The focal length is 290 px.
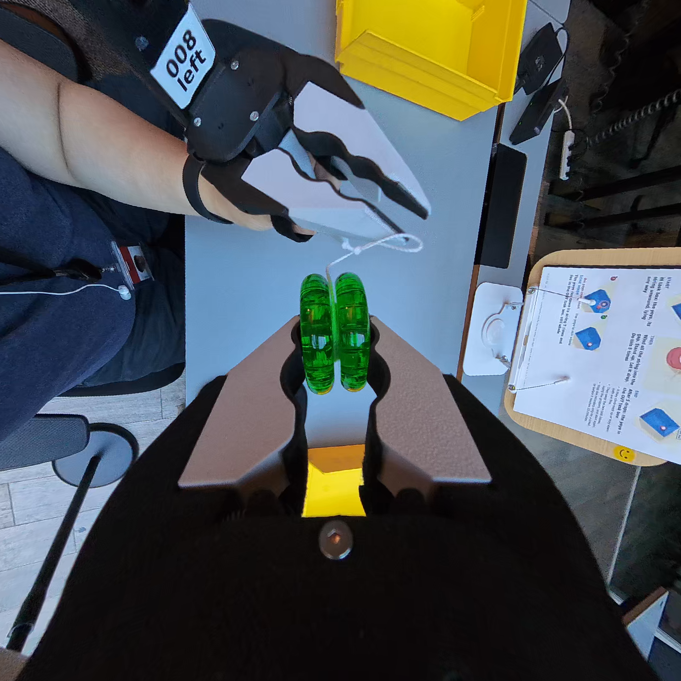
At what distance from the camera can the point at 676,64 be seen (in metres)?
1.768

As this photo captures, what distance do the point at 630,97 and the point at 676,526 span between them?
5.541m

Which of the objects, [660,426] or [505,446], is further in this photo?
[660,426]

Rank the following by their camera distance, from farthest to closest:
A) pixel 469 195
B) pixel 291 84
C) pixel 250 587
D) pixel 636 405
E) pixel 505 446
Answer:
pixel 469 195, pixel 636 405, pixel 291 84, pixel 505 446, pixel 250 587

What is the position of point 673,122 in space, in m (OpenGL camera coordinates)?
(2.508, 1.644, -2.155)

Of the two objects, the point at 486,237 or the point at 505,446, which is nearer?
the point at 505,446

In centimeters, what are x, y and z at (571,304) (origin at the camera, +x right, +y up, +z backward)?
(40.9, 6.3, -50.7)

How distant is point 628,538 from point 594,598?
538.0 cm

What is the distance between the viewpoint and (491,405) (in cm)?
76.8

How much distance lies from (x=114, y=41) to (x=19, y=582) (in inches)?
66.77

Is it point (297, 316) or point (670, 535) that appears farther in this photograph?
point (670, 535)

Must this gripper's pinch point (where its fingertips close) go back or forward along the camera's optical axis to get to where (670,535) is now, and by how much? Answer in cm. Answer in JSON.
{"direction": "forward", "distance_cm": 375.0}

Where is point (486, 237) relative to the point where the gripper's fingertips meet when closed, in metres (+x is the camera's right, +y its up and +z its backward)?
(0.335, 0.222, -0.499)

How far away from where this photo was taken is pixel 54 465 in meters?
0.977

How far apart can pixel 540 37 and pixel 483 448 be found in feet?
2.933

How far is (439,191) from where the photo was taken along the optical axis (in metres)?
0.579

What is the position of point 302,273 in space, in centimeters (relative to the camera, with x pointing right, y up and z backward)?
(-6.7, 11.7, -49.9)

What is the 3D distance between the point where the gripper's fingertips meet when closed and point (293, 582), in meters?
0.120

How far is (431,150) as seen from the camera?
554 millimetres

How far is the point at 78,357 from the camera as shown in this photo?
1.146 feet

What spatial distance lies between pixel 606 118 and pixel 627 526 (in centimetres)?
430.8

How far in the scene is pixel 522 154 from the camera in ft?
2.132

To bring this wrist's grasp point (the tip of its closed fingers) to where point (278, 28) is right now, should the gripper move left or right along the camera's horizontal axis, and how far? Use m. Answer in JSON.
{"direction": "left", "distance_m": 0.089}

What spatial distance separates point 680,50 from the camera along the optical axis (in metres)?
1.727

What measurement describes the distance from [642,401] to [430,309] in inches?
14.45

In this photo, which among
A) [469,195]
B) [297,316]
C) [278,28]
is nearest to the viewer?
[297,316]

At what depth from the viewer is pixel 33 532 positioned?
1009mm
